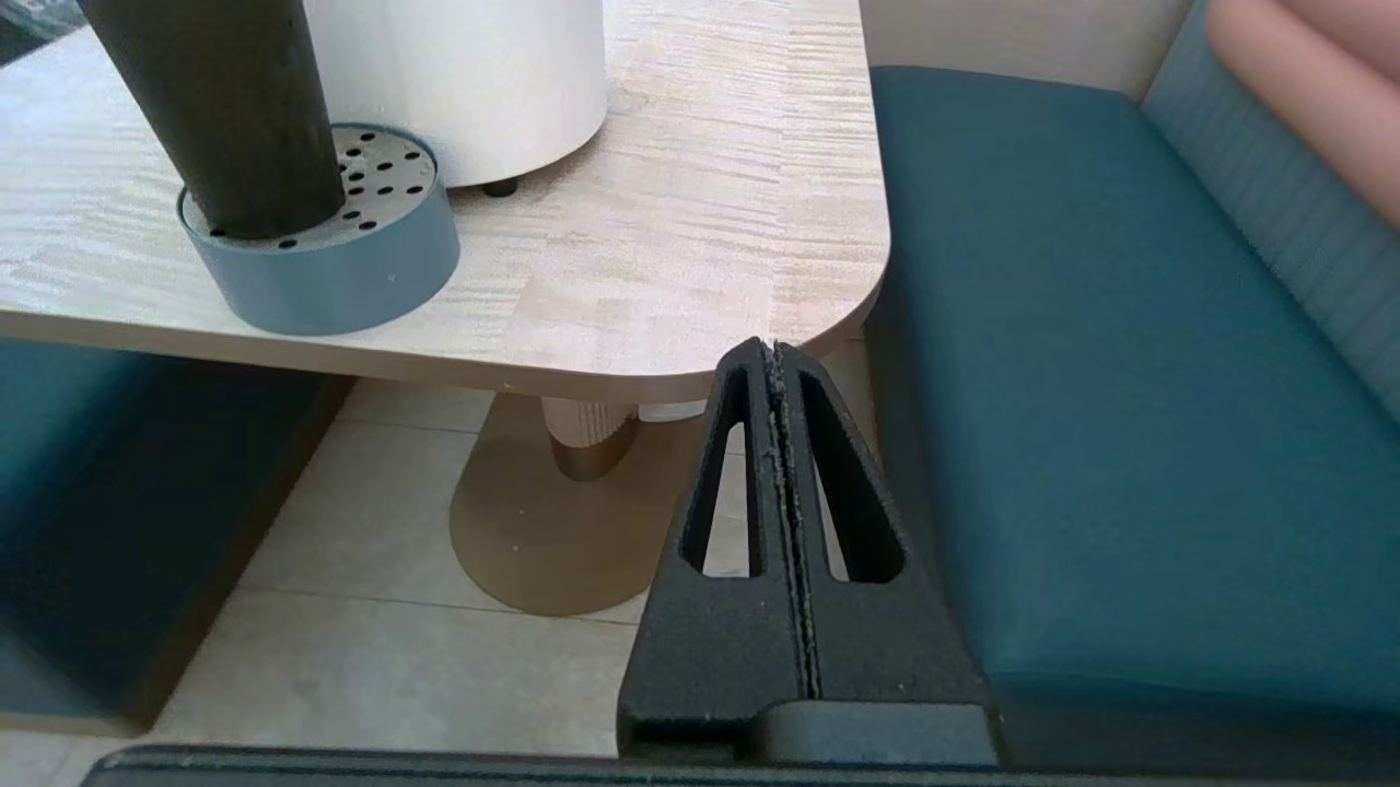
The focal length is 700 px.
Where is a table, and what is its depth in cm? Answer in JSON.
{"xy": [678, 241], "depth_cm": 39.8}
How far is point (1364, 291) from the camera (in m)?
0.811
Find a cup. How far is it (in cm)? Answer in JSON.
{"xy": [220, 109], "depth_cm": 27.1}
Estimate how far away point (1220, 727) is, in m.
0.574
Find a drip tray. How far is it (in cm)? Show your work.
Location: (329, 262)
Edge pixels: (216, 284), (444, 188)
Span in pixels = sqrt((444 - 216)^2 + (284 - 188)^2) = 247 px
Physical span ≈ 11.2 cm
Depth = focal length * physical span / span in pixels = 700 * 11.2 / 247 = 31.7 cm
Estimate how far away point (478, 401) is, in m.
1.239
